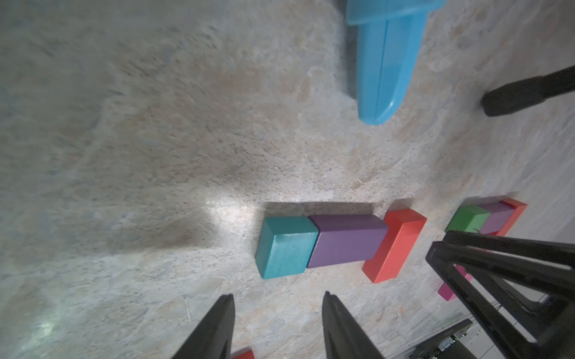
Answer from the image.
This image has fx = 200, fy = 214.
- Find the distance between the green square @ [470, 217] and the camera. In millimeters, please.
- Roughly 192 mm
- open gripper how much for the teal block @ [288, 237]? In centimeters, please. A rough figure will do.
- Roughly 3 cm
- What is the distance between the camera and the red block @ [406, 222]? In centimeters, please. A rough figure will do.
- Roughly 14 cm
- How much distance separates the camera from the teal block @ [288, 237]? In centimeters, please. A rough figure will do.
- Roughly 11 cm
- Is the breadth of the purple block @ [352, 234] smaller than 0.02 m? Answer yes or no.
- No
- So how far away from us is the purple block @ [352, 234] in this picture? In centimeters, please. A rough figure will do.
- Roughly 12 cm
